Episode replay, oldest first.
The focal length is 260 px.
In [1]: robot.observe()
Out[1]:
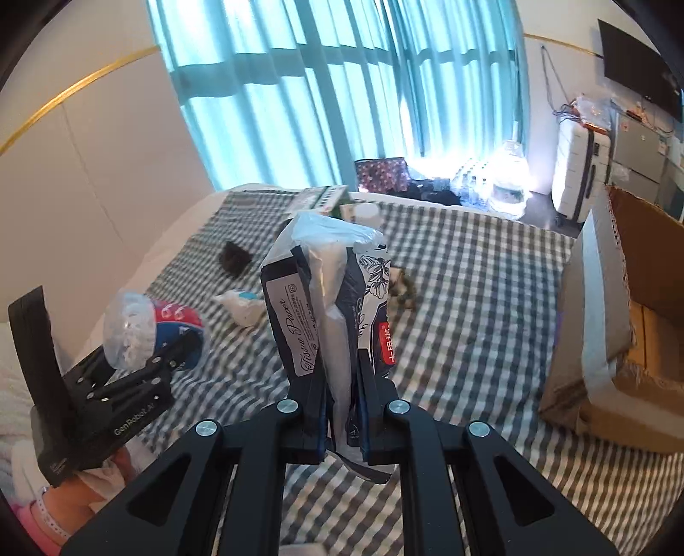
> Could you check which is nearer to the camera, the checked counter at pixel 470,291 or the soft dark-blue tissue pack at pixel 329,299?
the soft dark-blue tissue pack
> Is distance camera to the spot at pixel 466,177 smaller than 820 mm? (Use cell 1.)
no
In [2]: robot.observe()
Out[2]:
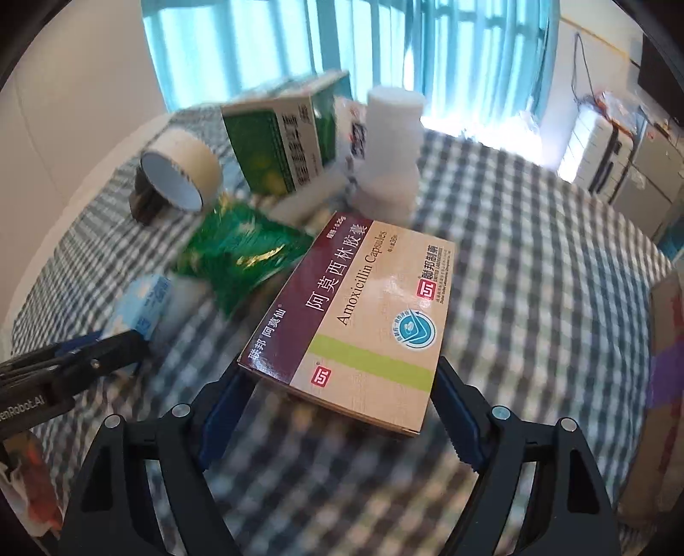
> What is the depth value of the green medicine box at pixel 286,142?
151 mm
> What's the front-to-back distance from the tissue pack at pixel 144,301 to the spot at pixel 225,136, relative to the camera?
155 mm
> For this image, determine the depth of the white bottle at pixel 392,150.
125 mm
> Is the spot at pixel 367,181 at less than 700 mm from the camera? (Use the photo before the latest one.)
no
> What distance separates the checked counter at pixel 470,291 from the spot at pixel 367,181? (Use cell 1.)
1385 mm
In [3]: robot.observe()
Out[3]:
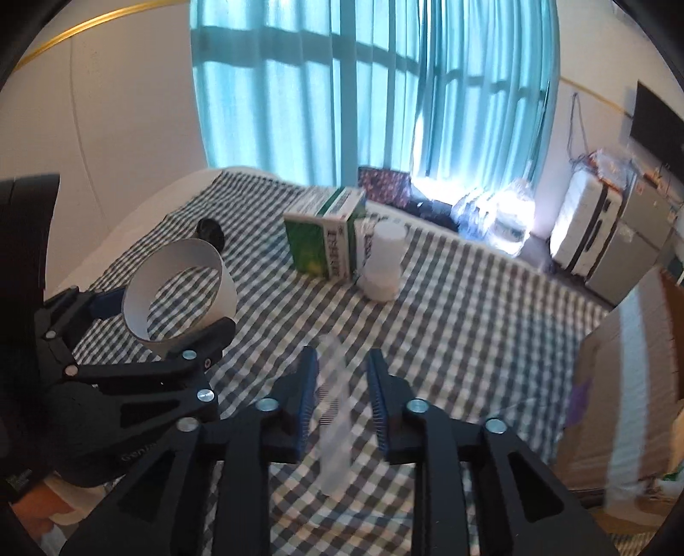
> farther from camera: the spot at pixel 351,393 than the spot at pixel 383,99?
no
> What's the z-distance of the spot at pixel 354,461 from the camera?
179 mm
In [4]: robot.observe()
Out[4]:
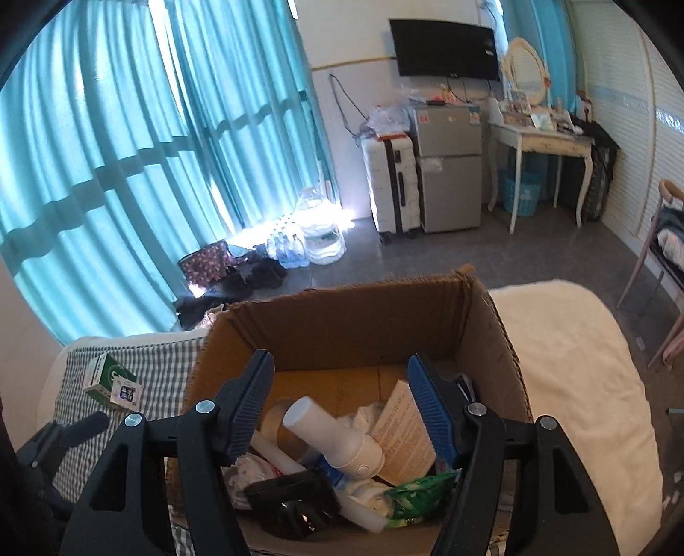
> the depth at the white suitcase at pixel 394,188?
1374 mm
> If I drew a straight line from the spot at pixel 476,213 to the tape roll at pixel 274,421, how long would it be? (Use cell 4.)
1610 mm
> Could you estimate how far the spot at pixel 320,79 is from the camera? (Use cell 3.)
777 mm
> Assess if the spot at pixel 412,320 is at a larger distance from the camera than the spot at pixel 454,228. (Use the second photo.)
no
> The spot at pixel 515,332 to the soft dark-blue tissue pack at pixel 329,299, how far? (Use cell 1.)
255 mm
